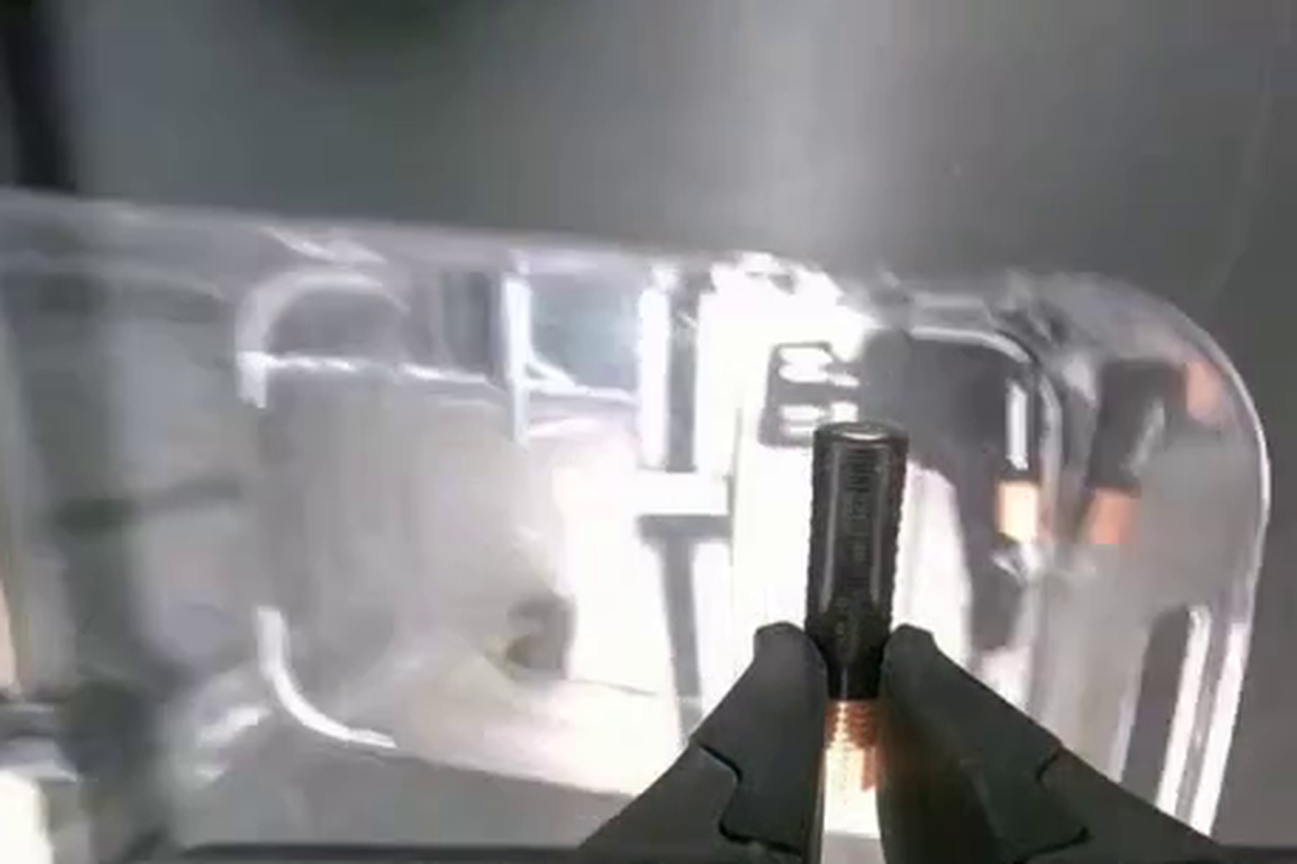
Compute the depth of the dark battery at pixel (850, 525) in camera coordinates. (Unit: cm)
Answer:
10.3
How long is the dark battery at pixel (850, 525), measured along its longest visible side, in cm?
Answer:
3.1
